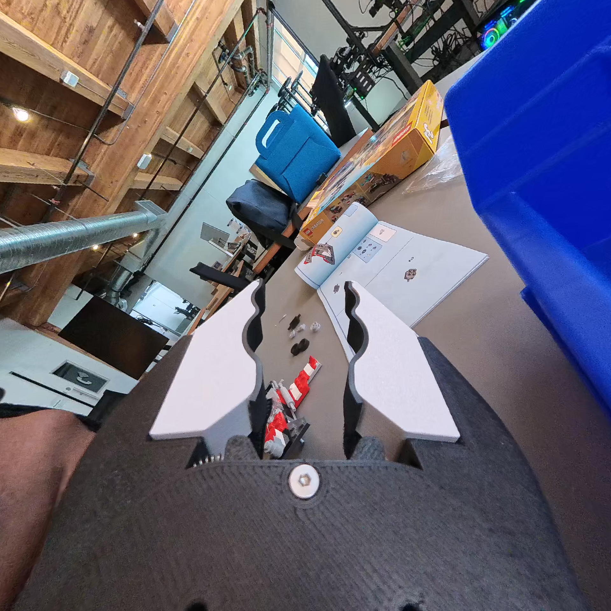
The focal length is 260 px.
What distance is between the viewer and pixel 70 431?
0.287ft

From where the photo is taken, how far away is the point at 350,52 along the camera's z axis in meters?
1.93

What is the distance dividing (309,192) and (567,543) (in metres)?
1.27

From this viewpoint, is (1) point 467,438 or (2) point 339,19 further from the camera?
(2) point 339,19

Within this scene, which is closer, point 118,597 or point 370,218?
point 118,597

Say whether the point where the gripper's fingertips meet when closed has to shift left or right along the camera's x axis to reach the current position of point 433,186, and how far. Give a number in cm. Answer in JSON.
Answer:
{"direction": "right", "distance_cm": 14.7}

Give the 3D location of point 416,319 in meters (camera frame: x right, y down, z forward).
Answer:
(0.082, 0.011, 0.189)

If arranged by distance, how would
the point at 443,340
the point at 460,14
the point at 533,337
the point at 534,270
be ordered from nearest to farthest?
the point at 534,270 < the point at 533,337 < the point at 443,340 < the point at 460,14

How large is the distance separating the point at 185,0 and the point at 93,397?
6.37m

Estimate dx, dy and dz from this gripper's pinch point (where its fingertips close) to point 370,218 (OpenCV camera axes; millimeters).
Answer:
(87, -100, 185)

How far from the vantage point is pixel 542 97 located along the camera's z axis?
9.9cm

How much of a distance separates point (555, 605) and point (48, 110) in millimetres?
4934

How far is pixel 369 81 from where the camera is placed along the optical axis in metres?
2.14

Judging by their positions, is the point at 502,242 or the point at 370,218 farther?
the point at 370,218

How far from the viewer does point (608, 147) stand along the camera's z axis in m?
0.10

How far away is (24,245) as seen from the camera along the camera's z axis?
2.73 m

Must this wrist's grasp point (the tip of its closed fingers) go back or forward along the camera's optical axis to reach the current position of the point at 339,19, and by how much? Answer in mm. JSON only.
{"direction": "forward", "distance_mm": 1877}

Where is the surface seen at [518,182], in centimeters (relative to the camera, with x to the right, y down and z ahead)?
(9.8, -5.6, 11.7)

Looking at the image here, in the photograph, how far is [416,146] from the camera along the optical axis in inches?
13.26

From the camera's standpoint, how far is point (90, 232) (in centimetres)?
374.3

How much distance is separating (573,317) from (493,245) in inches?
4.90

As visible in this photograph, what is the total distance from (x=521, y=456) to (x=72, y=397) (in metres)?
6.26

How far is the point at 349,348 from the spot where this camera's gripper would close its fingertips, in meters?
0.10

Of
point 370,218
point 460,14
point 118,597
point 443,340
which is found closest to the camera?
point 118,597

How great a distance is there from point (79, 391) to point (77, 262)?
234.2 centimetres

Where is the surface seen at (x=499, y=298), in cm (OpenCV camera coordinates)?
(11.3, -0.4, 14.9)

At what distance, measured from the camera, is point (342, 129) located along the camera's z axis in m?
1.31
